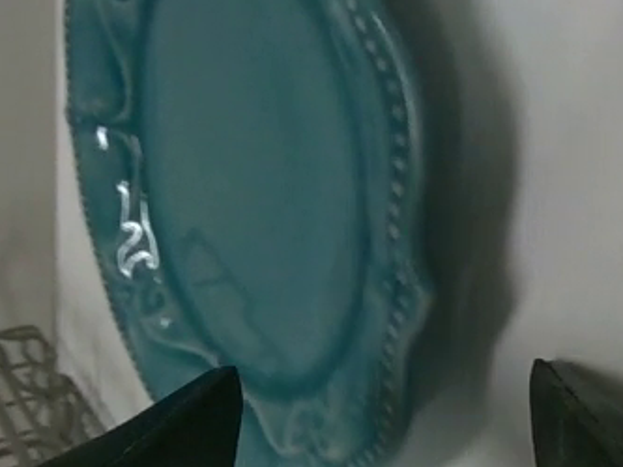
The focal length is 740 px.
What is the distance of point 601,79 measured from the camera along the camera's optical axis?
12.4 centimetres

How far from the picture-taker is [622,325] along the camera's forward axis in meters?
0.127

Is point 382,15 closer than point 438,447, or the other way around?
point 382,15

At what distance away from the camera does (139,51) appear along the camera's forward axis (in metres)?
0.263

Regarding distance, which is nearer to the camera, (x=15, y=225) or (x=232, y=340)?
(x=232, y=340)

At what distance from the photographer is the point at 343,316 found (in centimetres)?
18.8

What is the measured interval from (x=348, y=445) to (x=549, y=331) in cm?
6.1

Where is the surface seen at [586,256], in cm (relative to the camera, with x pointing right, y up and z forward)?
(5.1, -0.4, 13.1)

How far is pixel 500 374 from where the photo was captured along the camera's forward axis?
0.508ft

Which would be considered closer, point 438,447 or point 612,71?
point 612,71

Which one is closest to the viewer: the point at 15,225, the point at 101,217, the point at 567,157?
the point at 567,157

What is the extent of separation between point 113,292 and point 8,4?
0.180m

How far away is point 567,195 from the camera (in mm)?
134

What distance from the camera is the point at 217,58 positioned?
0.224 m

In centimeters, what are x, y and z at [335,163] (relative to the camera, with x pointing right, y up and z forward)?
(0.6, 1.7, 18.0)

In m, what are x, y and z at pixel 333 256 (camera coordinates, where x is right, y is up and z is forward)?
(0.006, -0.006, 0.188)

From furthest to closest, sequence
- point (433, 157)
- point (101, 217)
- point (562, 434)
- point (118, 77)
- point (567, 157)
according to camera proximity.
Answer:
1. point (101, 217)
2. point (118, 77)
3. point (433, 157)
4. point (567, 157)
5. point (562, 434)

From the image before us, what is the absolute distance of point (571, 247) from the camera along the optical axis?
13.4 cm

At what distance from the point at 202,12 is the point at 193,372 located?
121mm

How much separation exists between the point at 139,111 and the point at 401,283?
0.158 m

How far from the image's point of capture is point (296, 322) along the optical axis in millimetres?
210

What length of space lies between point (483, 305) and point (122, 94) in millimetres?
172
